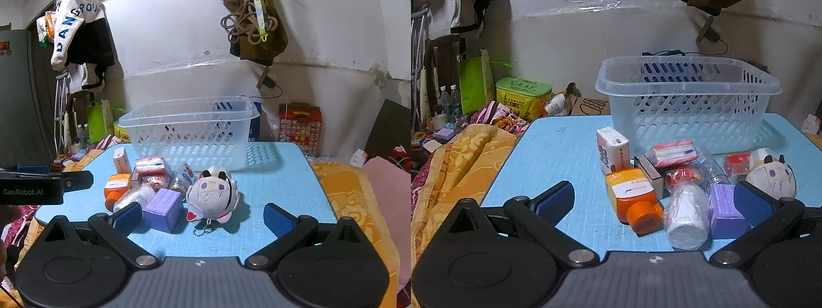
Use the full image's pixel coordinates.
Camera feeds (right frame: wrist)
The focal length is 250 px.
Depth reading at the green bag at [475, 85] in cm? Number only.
91.3
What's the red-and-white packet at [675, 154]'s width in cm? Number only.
2.9
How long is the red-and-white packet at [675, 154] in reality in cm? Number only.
6.4
